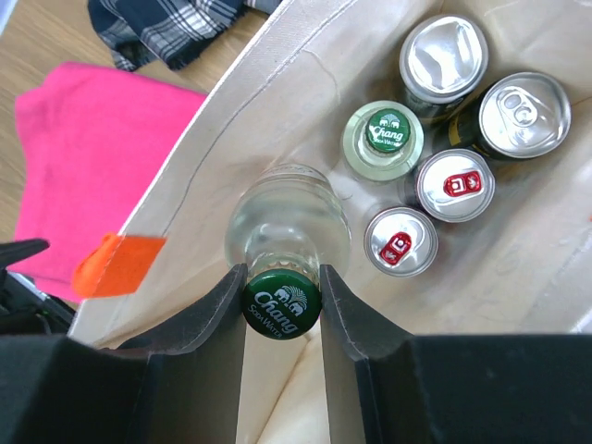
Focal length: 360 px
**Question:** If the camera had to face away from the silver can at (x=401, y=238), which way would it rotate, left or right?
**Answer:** left

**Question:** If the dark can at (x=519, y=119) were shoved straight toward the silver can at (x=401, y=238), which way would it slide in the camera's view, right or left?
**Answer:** left

